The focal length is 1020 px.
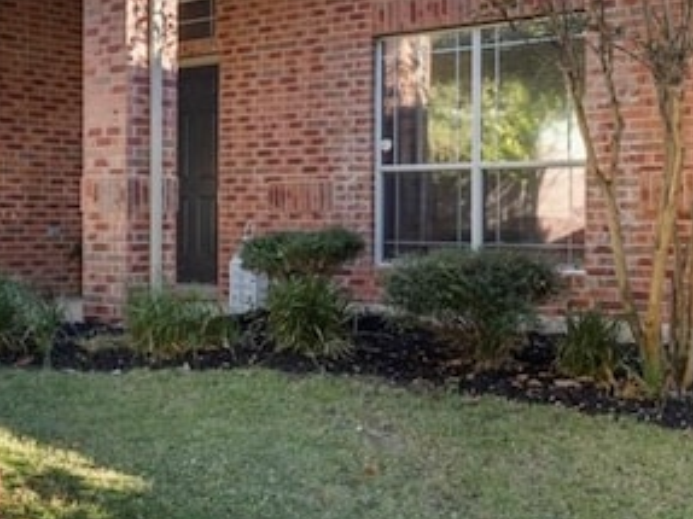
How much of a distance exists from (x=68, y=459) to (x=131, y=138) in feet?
11.4

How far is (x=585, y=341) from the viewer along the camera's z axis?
619 cm

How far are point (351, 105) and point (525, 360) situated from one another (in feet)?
9.12

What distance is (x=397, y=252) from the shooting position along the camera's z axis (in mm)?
8403

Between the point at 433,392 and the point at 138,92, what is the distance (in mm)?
3269

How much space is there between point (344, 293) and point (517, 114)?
1.93 meters

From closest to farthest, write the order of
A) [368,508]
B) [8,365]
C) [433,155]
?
[368,508] → [8,365] → [433,155]

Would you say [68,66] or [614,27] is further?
[68,66]

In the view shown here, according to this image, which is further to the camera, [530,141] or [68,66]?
[68,66]

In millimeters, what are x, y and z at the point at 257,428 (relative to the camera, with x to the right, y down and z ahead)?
(-451, 839, 5143)

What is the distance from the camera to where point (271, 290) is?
7161 mm

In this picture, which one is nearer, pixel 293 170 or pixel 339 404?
pixel 339 404

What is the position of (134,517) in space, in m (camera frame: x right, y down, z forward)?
(-0.80, 0.96, 3.86)

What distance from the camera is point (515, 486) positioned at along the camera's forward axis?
445cm

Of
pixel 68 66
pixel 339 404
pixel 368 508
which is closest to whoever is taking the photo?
pixel 368 508

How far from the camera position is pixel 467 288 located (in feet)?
20.7

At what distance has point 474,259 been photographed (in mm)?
6464

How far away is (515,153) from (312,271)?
5.81 ft

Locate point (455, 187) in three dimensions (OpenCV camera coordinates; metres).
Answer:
(0.85, -0.58, 8.04)

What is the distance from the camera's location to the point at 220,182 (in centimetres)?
923

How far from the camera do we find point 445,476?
4.55 m

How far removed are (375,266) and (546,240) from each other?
4.82 ft

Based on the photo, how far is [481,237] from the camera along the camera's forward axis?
791 cm
